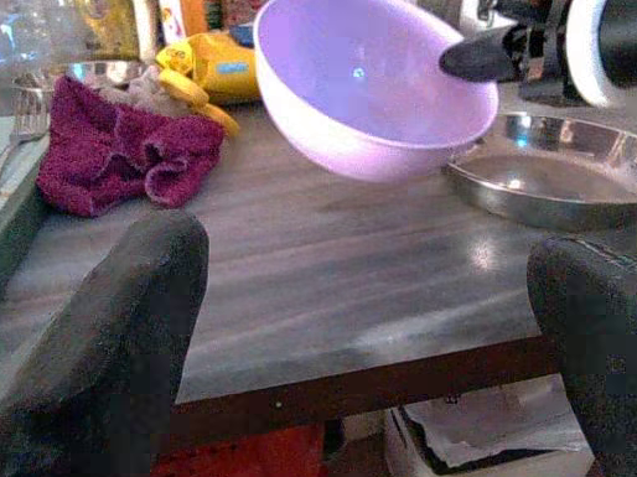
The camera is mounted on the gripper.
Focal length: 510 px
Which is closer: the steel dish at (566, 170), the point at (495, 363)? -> The point at (495, 363)
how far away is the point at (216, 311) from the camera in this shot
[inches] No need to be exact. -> 9 inches
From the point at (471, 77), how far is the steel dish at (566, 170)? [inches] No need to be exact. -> 4 inches
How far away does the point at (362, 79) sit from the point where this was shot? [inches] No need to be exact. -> 13 inches
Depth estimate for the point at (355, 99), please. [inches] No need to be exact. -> 13 inches
